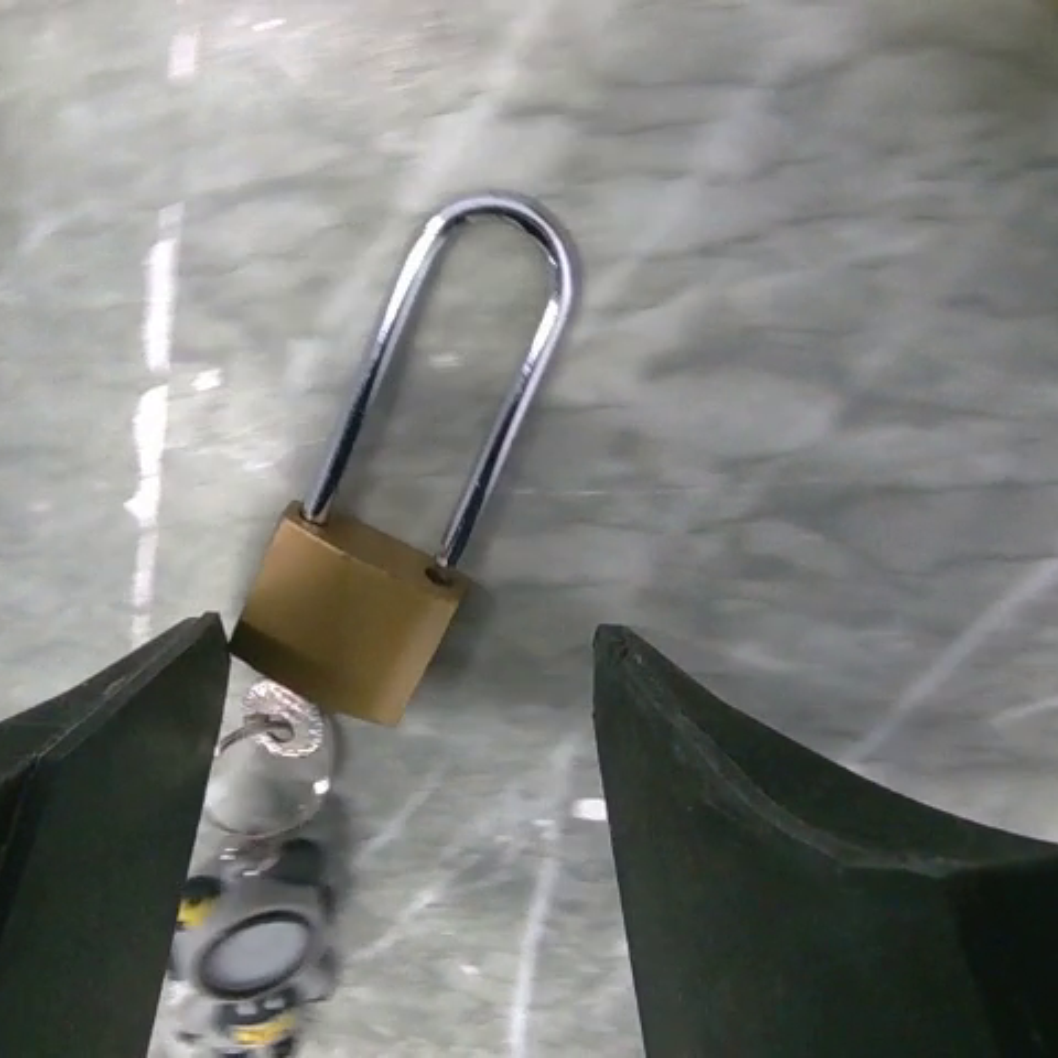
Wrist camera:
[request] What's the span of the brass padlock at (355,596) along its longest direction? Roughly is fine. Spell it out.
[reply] Eight centimetres.
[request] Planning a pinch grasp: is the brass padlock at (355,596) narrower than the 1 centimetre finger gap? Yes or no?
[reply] No.
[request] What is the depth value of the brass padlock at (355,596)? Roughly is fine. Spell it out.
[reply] Fourteen centimetres.
